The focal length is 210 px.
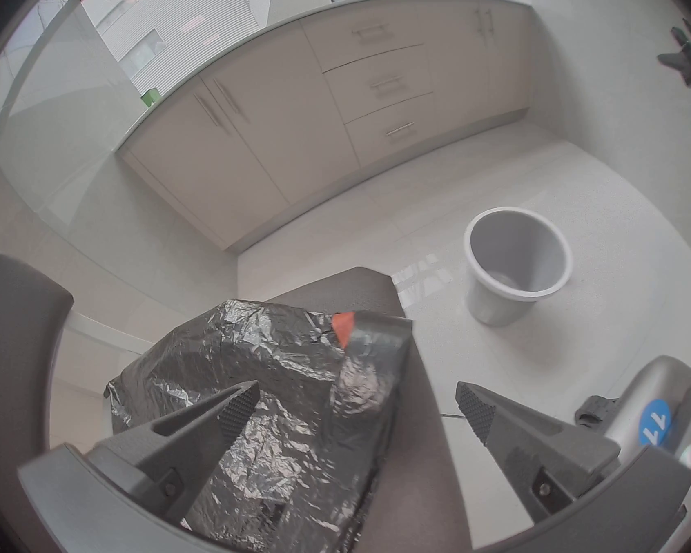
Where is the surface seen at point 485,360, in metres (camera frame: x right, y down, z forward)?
(0.368, 0.219, 0.464)

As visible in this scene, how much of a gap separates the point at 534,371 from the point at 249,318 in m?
0.648

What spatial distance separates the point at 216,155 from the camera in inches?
26.69

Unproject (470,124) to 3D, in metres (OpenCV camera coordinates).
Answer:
(0.697, -0.867, 0.920)

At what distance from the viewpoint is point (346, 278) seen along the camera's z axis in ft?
0.679

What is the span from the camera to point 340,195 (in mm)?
1062

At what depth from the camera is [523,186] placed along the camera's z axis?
0.694m

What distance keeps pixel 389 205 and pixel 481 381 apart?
759 mm

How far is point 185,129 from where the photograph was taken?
557 millimetres

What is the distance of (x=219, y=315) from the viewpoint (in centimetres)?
16.0

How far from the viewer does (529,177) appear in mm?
704

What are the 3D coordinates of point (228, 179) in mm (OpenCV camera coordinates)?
(-486, -401, 765)

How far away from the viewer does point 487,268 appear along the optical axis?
553mm

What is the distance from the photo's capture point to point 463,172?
0.855 meters

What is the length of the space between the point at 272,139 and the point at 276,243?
495 mm

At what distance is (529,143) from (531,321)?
3.545 feet

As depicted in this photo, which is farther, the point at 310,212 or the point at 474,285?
the point at 310,212

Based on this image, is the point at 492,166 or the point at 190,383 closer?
the point at 190,383

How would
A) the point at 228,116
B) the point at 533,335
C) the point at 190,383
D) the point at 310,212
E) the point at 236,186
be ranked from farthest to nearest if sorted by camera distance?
the point at 310,212
the point at 236,186
the point at 228,116
the point at 533,335
the point at 190,383

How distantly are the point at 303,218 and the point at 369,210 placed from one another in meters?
0.355

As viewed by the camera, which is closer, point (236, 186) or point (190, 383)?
point (190, 383)

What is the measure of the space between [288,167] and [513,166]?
1.049 meters

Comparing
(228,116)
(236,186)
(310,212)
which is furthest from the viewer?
(310,212)
